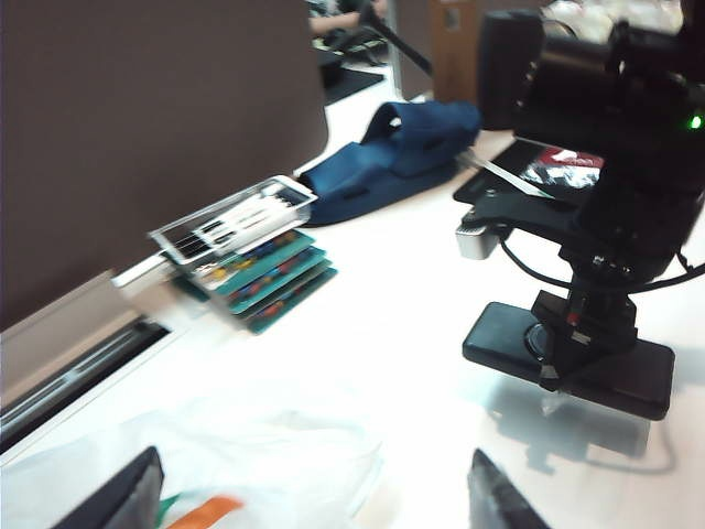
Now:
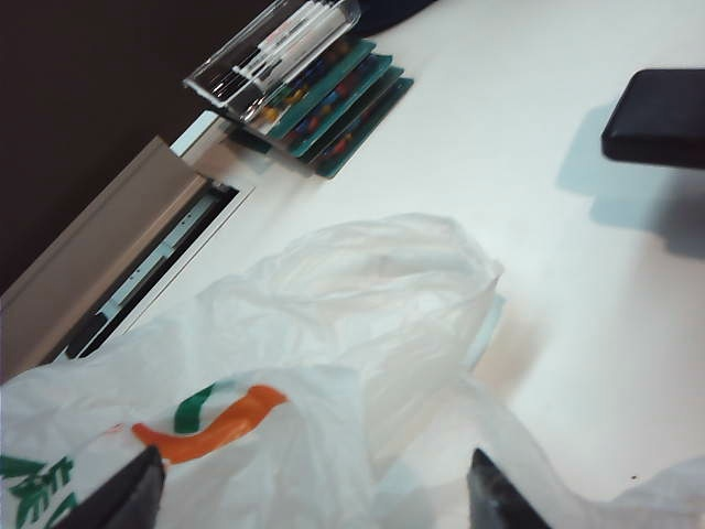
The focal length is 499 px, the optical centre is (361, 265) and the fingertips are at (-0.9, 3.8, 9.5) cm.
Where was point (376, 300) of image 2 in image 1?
[285, 448]
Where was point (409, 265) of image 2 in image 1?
[313, 421]
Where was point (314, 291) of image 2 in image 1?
[234, 433]
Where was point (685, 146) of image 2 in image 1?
[511, 361]
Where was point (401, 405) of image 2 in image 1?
out of view
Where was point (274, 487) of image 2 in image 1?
out of view
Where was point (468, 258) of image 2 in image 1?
[361, 423]
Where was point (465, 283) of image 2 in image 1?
[357, 443]
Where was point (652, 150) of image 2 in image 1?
[491, 359]
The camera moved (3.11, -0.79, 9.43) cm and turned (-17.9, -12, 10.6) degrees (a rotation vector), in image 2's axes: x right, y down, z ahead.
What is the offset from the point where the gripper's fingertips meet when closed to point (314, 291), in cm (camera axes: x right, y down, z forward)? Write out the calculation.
Match in image 1: (234, 433)
Lens distortion: small
With the camera's turn undone = (234, 433) rotated by (17.9, 12, -10.6) degrees = (362, 279)
Disparity in x = 362 - 314 = 48 px
Pixels from centre = 362 - 361 = 1 px
Depth = (focal length * move right - pixels from centre * move ahead) / disparity = (499 * 3.11 - 1 * 9.43) / 48 = (1551.89 - 9.43) / 48 = 1542.46 / 48 = 32.1 cm
Right of the camera = (x - centre x) * depth / focal length = (314 - 361) * 32.1 / 499 = -3.0 cm
Down from the camera = (y - centre y) * depth / focal length = (291 - 265) * 32.1 / 499 = 1.7 cm
Offset = (right, down, depth) - fingertips = (-3.0, 1.7, 32.1) - (-0.9, 3.8, 9.5) = (-2.1, -2.1, 22.6) cm
Is that point where the fingertips would close? no
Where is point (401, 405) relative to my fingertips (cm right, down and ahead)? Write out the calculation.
Match in image 1: out of view, so can't triangulate
Depth: about 26.2 cm
Right of the camera = (x - centre x) * depth / focal length = (401 - 361) * 26.2 / 499 = 2.1 cm
Down from the camera = (y - centre y) * depth / focal length = (405 - 265) * 26.2 / 499 = 7.4 cm
Offset = (right, down, depth) - fingertips = (2.1, 7.4, 26.2) - (-0.9, 3.8, 9.5) = (3.0, 3.6, 16.7) cm
Is that point where the fingertips would close? no
